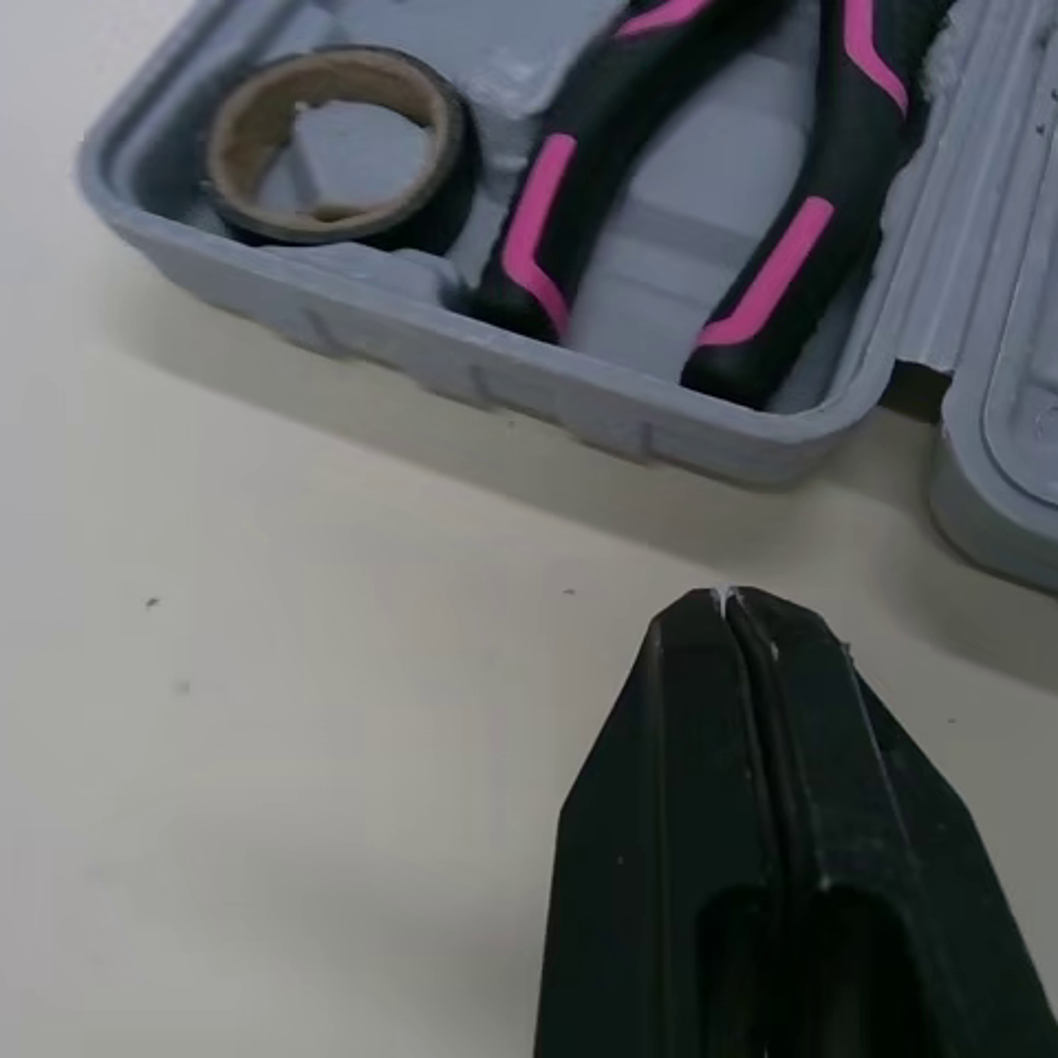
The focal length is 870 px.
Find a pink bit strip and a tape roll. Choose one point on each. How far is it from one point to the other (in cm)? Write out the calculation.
Pink bit strip: at (787, 258), depth ~ 11.3 cm
Tape roll: at (254, 122), depth ~ 13.5 cm
Difference in the image plane ~ 8.5 cm
Depth difference = 13.5 - 11.3 = 2.2 cm
Total distance = sqrt(difference in the image plane**2 + depth difference**2) = sqrt(8.5**2 + 2.2**2) = 8.8 cm
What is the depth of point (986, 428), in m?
0.104
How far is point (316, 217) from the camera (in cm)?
12.6
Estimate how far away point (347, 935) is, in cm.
10.6
